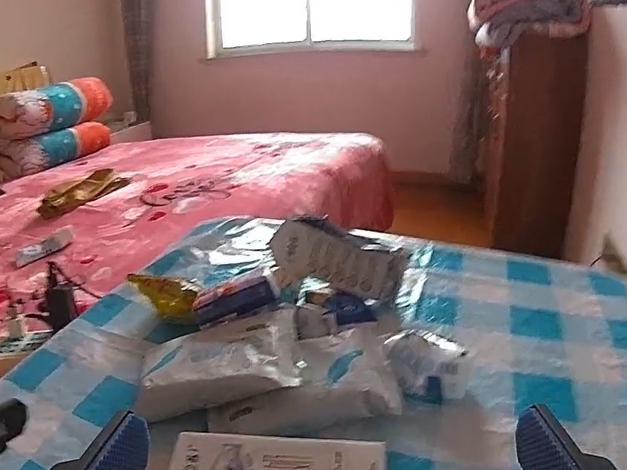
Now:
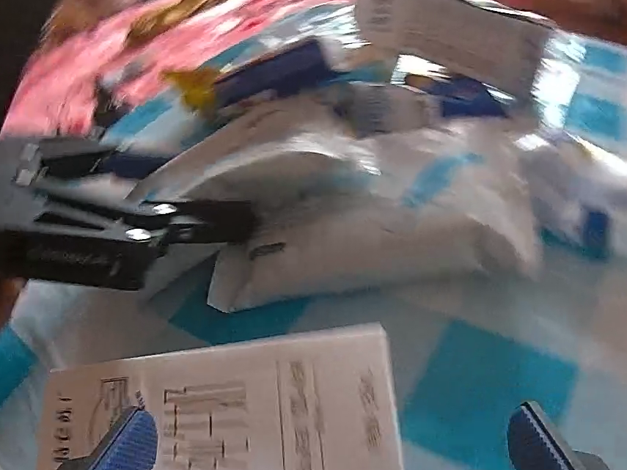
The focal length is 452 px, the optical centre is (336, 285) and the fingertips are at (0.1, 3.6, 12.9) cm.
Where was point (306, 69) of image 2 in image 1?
[258, 299]
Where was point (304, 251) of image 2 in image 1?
[265, 413]
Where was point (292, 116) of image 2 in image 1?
[254, 334]
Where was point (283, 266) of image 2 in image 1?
[253, 422]
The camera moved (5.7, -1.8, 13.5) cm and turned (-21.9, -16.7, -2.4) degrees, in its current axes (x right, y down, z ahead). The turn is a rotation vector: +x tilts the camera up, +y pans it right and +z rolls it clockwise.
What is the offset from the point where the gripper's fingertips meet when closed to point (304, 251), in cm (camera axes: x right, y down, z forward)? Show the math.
Match in image 1: (265, 413)
Lens distortion: small
Without the rotation = (265, 413) rotated by (21.9, 16.7, 2.4) degrees = (398, 235)
Shift in x = 398 - 304 = 94 px
Pixels from centre = 398 - 336 = 62 px
Depth = (focal length · move right - pixels from centre · move ahead) / shift = (452 · 5.7 - 62 · 13.5) / 94 = (2576.4 - 837) / 94 = 1739.4 / 94 = 18.5 cm
Right of the camera = (x - centre x) · depth / focal length = (304 - 336) · 18.5 / 452 = -1.3 cm
Down from the camera = (y - centre y) · depth / focal length = (251 - 285) · 18.5 / 452 = -1.4 cm
Offset = (right, down, depth) - fingertips = (-1.3, -1.4, 18.5) - (0.1, 3.6, 12.9) = (-1.4, -5.0, 5.6) cm
Between the fingers? no
